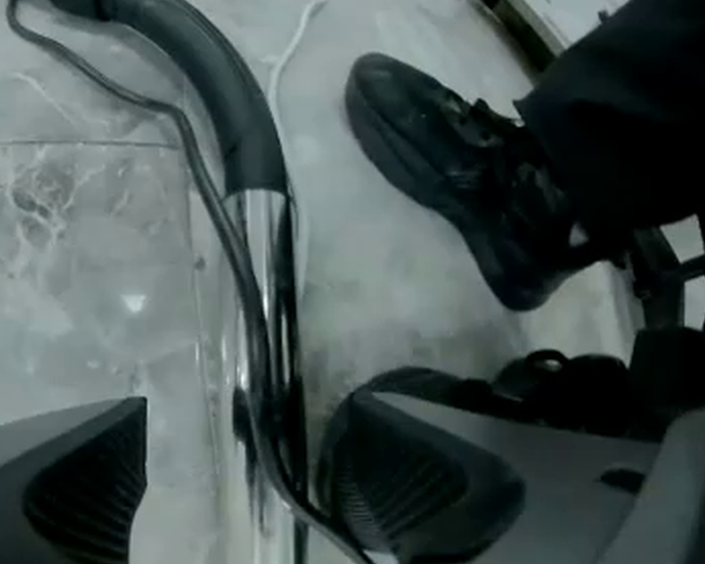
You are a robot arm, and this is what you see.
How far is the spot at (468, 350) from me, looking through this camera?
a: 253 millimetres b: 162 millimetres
a

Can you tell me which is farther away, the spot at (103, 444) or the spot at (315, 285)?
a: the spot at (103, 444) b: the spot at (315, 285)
b

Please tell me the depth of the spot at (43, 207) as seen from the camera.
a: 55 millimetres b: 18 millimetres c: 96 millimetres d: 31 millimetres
c

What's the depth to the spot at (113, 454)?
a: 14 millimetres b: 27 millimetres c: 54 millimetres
c

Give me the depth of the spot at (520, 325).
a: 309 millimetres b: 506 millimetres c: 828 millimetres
a

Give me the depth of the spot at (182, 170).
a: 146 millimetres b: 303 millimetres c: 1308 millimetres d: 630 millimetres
a

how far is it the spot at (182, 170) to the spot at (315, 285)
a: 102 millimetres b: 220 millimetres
a

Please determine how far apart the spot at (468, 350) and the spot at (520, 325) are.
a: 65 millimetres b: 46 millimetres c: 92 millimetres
c

